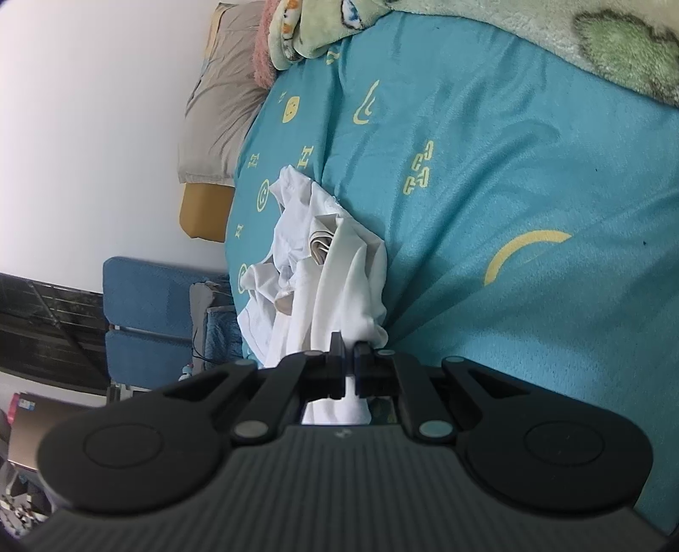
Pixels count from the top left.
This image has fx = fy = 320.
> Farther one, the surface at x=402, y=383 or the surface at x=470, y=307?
surface at x=470, y=307
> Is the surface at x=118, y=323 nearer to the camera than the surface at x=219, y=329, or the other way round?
surface at x=219, y=329
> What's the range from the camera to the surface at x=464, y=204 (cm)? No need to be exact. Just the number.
21
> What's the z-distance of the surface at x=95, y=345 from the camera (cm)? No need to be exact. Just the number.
134
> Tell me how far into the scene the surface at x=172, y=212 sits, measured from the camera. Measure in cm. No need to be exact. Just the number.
115
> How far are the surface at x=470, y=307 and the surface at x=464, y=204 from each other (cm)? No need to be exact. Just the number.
7
